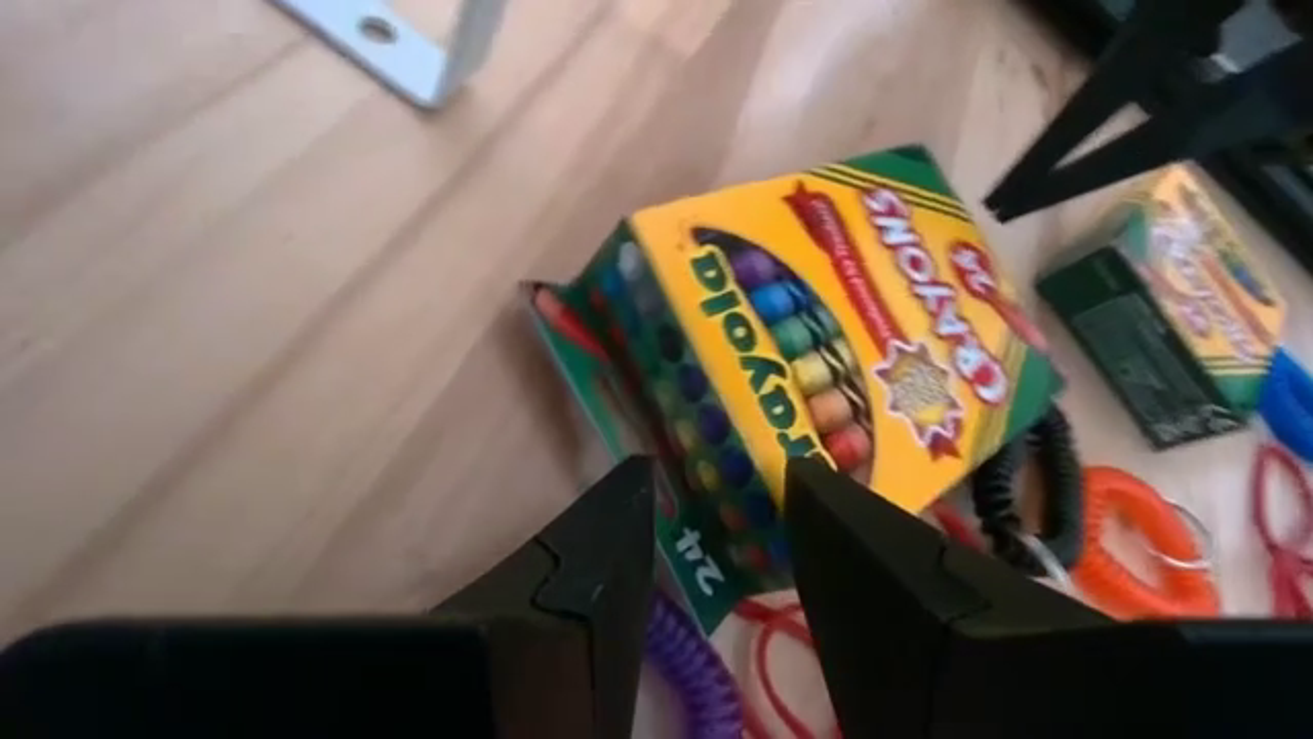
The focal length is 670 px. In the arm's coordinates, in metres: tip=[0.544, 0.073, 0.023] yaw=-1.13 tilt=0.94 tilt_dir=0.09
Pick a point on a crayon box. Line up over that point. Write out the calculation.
Crayon box: pixel (794, 306)
Where the gripper would land: (715, 496)
Gap right in the picture ≈ 0.011 m
Gap up in the picture ≈ 0.033 m
Picture right, in the arm's axes = (cos(yaw), sin(yaw)) = (cos(-1.13), sin(-1.13)) = (0.427, -0.904)
Picture up, in the arm's axes = (-sin(yaw), cos(yaw)) = (0.904, 0.427)
Move = gap right * picture right + gap up * picture up = 0.011 * (0.427, -0.904) + 0.033 * (0.904, 0.427) = (0.035, 0.004) m
Target = tip + move = (0.544, 0.073) + (0.035, 0.004) = (0.579, 0.077) m
Length of the move = sqrt(0.035^2 + 0.004^2) = 0.035 m
Lined up before the move (within 0.02 m)? 0.035 >= 0.02, so no
